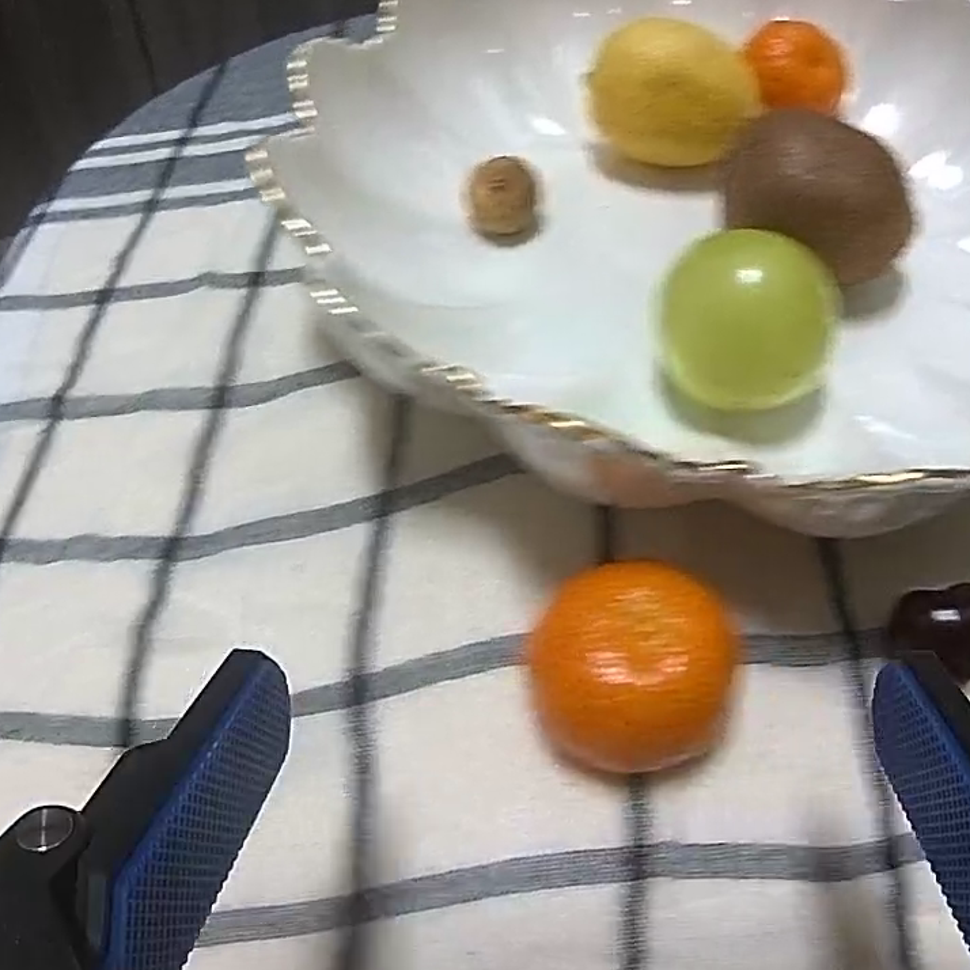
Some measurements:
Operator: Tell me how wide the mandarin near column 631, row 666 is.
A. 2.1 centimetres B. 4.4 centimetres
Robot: B
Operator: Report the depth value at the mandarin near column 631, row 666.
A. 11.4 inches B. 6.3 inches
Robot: B
